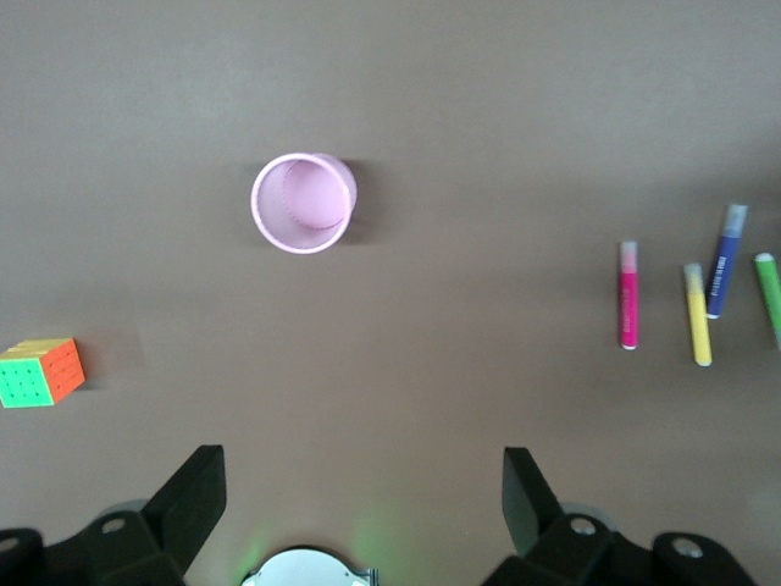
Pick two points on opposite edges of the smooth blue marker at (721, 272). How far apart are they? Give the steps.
Real size ~ 12.9 cm
Opposite edges: (709, 318), (739, 206)
Apparent size = sqrt((739 - 709)**2 + (318 - 206)**2) = 116 px
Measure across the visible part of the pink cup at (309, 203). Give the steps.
Real size ~ 9.4 cm
Opposite edges: (251, 203), (354, 203)
Apparent size = 354 - 251 = 103 px
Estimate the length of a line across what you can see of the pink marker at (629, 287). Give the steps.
Real size ~ 12.9 cm
Opposite edges: (629, 242), (629, 349)
Apparent size = 349 - 242 = 107 px
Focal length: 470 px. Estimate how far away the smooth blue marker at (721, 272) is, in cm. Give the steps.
Depth = focal length * real size / apparent size = 470 * 12.9 / 116 = 52.3 cm
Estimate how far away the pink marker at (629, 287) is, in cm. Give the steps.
Depth = focal length * real size / apparent size = 470 * 12.9 / 107 = 56.7 cm
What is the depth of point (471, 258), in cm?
54.0
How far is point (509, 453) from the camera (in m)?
0.145
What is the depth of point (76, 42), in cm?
47.3
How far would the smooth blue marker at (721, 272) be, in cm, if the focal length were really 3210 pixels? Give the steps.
Depth = focal length * real size / apparent size = 3210 * 12.9 / 116 = 357.0 cm
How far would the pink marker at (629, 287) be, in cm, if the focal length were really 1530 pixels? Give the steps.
Depth = focal length * real size / apparent size = 1530 * 12.9 / 107 = 184.5 cm
